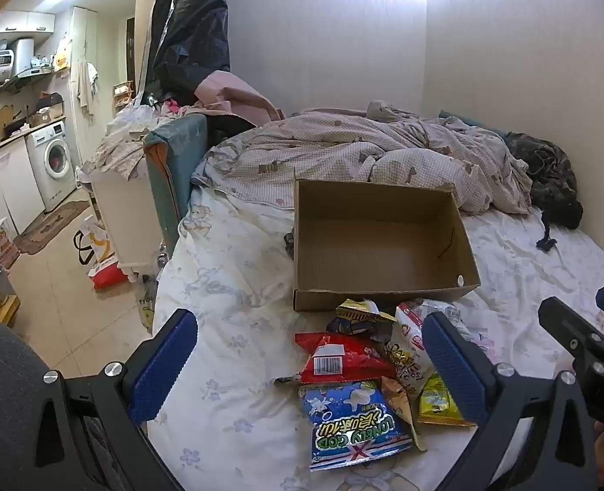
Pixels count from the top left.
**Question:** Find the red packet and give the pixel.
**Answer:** (341, 359)

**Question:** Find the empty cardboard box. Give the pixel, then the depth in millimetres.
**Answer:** (376, 240), 470 millimetres

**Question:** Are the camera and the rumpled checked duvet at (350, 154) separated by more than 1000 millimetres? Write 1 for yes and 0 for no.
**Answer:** 0

